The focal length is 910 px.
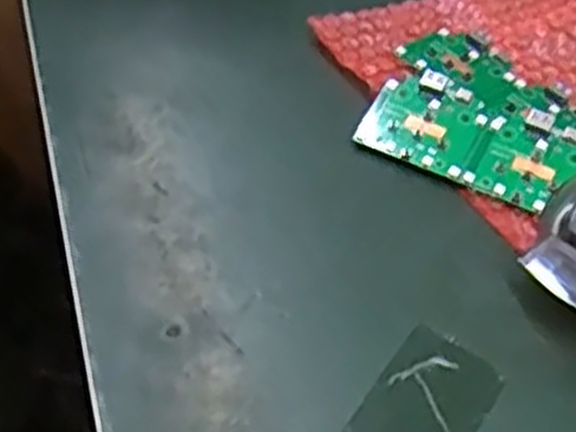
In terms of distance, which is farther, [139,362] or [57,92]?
[57,92]

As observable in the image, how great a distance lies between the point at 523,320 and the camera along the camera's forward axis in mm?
397

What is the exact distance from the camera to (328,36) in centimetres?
51.4

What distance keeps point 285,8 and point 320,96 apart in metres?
0.08

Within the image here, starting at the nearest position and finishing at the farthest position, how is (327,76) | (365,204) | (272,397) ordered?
(272,397) → (365,204) → (327,76)

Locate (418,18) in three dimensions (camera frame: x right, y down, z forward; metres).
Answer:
(0.078, -0.119, 0.543)

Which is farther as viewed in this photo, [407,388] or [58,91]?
[58,91]

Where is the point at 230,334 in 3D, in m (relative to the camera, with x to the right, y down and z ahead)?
(-0.024, 0.049, 0.386)

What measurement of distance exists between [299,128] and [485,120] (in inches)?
3.84

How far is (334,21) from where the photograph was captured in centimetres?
52.3

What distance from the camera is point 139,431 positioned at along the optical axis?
35.2cm

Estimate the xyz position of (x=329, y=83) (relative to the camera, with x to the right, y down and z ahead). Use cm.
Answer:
(2.3, -7.4, 50.9)

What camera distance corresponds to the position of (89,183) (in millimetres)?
439

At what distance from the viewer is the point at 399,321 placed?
39.6 cm

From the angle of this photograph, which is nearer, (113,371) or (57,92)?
(113,371)

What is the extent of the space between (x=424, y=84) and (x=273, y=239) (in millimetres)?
126

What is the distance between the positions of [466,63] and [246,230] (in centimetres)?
17.3

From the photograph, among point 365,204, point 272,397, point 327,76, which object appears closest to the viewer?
point 272,397

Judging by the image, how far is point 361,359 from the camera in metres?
0.38

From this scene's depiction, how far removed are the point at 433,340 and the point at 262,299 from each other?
0.248 ft

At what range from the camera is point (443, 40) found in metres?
0.52

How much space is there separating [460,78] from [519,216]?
9.8 centimetres

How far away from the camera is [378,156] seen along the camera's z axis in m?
0.46
